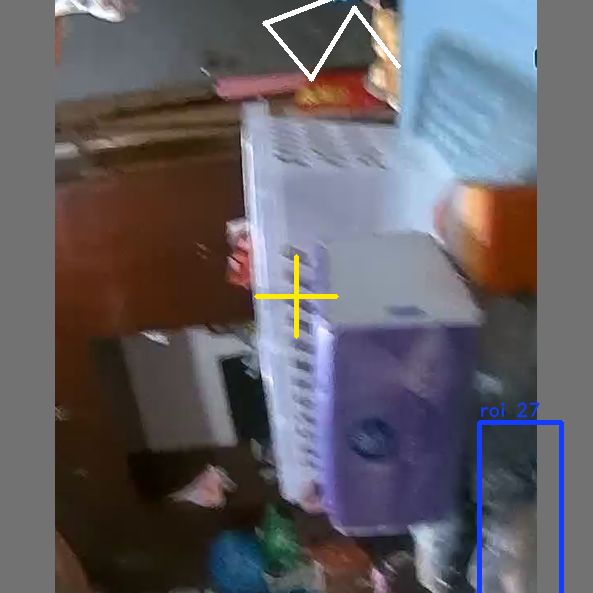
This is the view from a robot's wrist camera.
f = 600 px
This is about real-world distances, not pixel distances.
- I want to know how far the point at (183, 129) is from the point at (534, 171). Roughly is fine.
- Best guess: 2.6 m.
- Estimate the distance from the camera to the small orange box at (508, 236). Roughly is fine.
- Approximately 0.2 m.
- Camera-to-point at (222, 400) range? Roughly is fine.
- Approximately 3.5 m.
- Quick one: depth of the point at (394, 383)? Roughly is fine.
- The point at (394, 383) sits about 0.2 m away.
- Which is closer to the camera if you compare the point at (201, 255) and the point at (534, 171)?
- The nearer one is the point at (534, 171).
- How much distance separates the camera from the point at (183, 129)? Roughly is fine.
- Around 2.7 m.
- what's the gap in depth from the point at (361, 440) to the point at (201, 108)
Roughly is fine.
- 2.4 m behind.
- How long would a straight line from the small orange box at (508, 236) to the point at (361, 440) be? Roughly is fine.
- 0.1 m
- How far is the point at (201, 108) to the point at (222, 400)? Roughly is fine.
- Straight line: 1.7 m.
